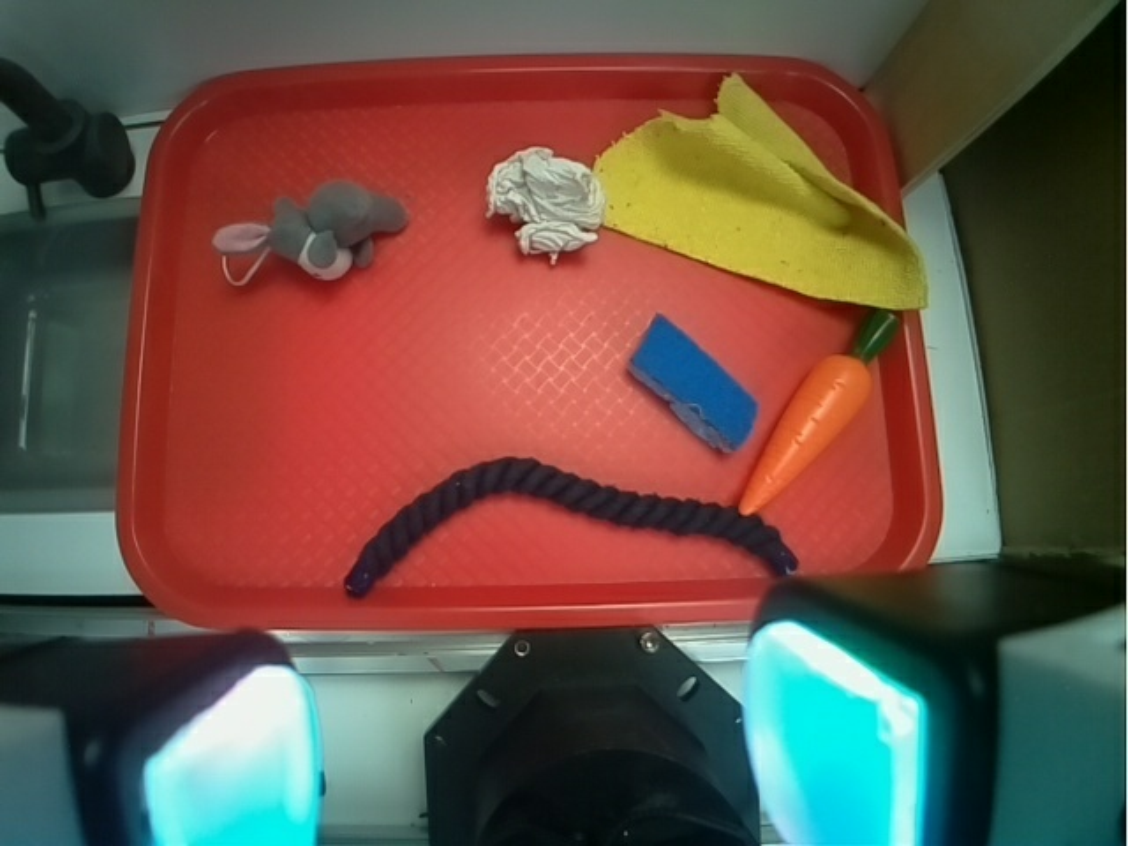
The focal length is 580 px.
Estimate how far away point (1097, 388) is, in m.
0.24
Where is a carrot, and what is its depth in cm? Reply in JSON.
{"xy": [811, 430], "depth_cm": 28.1}
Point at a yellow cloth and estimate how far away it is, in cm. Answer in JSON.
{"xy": [758, 194], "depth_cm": 30.5}
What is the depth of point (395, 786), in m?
0.28
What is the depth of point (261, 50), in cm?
29.5
